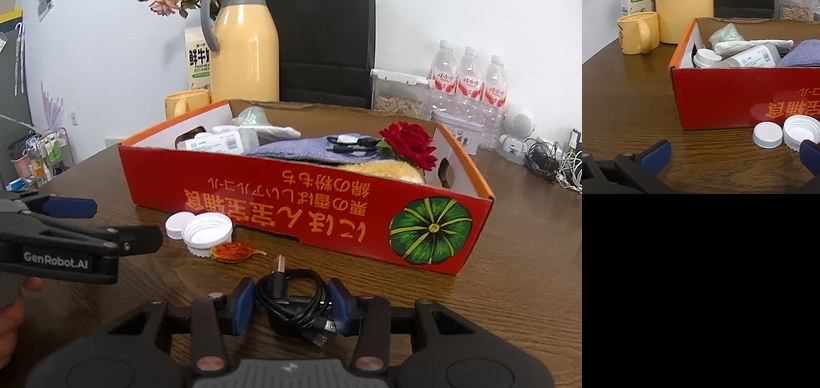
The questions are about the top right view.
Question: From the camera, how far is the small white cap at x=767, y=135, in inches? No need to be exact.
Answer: approximately 7 inches

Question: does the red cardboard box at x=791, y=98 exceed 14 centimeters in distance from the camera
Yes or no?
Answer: yes

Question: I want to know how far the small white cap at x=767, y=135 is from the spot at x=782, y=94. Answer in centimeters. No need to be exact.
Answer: approximately 4 centimeters

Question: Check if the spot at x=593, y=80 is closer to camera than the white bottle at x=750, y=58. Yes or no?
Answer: no

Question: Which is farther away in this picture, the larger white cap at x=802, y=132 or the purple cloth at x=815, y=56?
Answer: the purple cloth

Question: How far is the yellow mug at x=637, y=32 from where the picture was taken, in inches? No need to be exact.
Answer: approximately 15 inches

